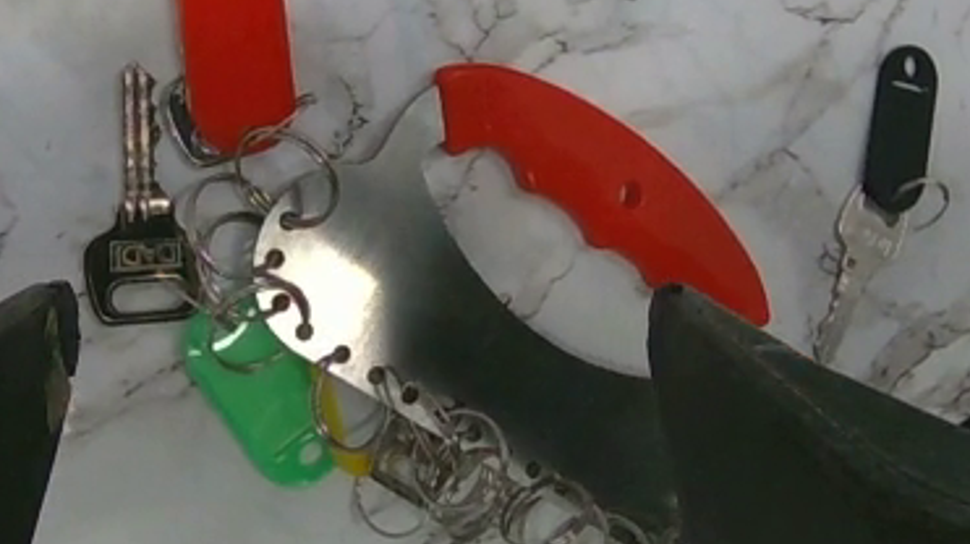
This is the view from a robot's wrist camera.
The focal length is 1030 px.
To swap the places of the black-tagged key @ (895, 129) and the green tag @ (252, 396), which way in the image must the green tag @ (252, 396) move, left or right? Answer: right
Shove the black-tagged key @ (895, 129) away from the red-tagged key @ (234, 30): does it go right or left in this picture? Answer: right
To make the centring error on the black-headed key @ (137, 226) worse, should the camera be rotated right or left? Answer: right
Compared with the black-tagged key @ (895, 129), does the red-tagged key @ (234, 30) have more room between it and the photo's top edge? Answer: no
